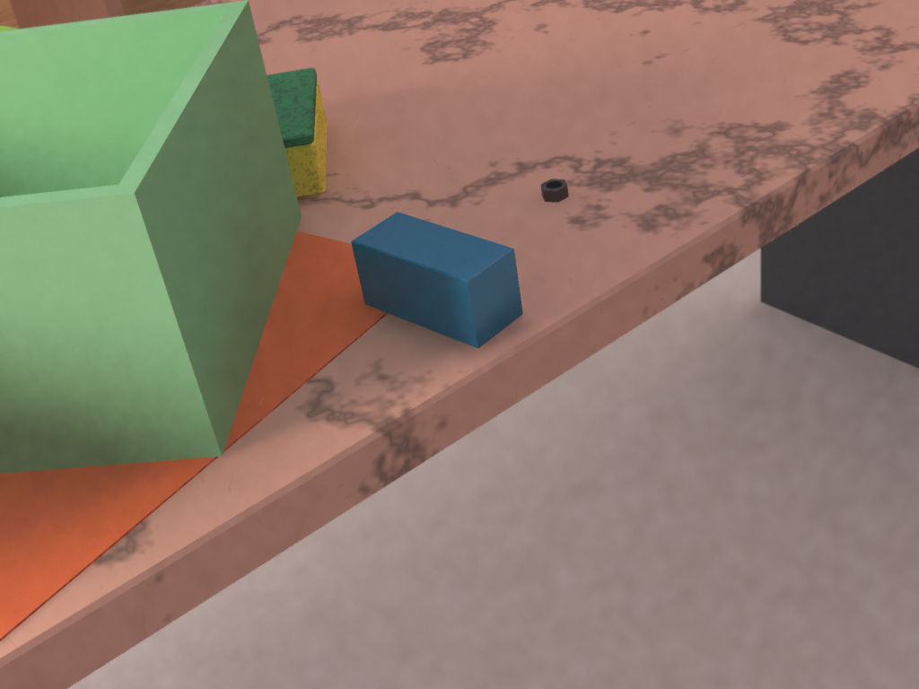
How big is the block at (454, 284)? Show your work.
Real span ≈ 8.1 cm
Endpoints: (354, 253), (521, 306)
Apparent span = sqrt((521 - 354)^2 + (306 - 253)^2) = 175 px
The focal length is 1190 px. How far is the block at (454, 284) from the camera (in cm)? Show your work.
Distance from the camera = focal length * real span / apparent span = 1190 * 8.1 / 175 = 55.1 cm
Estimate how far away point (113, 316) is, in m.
0.445
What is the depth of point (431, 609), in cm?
132.6
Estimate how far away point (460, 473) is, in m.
1.509
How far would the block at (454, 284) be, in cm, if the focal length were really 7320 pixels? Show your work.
Distance from the camera = focal length * real span / apparent span = 7320 * 8.1 / 175 = 338.8 cm
